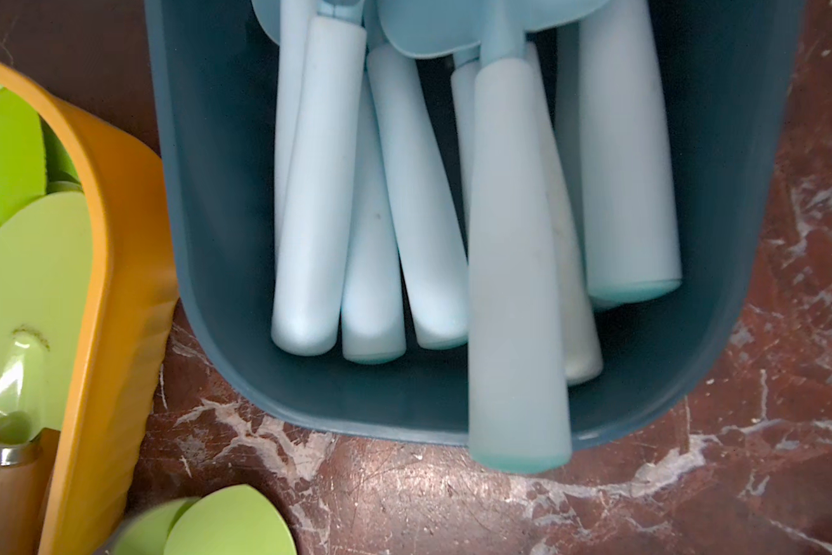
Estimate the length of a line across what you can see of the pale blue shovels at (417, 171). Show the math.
Real span ≈ 2.1 cm
Opposite edges: (387, 177), (443, 166)
Span in the image = √((443 - 387)² + (177 - 166)²) = 57 px
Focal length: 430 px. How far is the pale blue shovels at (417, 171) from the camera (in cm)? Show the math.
Distance from the camera = focal length · real span / span in the image = 430 · 2.1 / 57 = 15.8 cm
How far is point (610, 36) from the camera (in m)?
0.124
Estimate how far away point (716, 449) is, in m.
0.182
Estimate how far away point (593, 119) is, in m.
0.128
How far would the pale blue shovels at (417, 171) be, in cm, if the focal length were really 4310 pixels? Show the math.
Distance from the camera = focal length · real span / span in the image = 4310 · 2.1 / 57 = 158.8 cm
